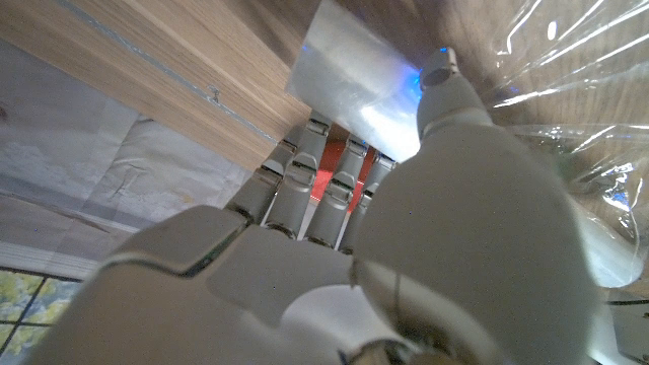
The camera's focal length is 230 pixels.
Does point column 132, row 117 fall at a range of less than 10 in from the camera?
no
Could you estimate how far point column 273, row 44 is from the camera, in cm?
17.0 cm
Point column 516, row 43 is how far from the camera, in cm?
11.4 cm
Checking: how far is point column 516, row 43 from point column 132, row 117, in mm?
582 mm
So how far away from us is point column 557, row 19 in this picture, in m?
0.100 m
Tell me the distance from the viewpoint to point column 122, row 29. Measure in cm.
21.7 cm
